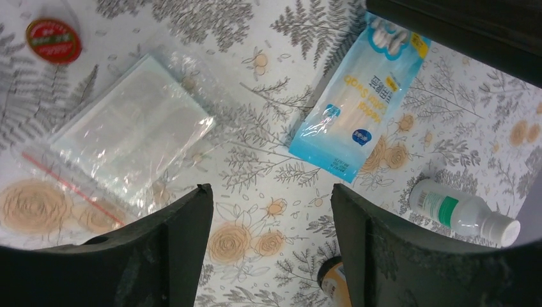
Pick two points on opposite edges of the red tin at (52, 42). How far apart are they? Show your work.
Physical span ≈ 2.6 cm
Opposite edges: (43, 59), (64, 22)
Span in pixels = √((64 - 43)² + (59 - 22)²) = 43 px
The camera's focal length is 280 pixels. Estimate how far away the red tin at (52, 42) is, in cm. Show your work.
Distance = focal length × physical span / span in pixels = 280 × 2.6 / 43 = 16.9 cm
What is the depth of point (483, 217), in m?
0.274
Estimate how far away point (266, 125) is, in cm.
24.0
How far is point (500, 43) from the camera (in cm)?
13.3
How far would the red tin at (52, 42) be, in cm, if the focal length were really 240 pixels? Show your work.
Distance = focal length × physical span / span in pixels = 240 × 2.6 / 43 = 14.5 cm
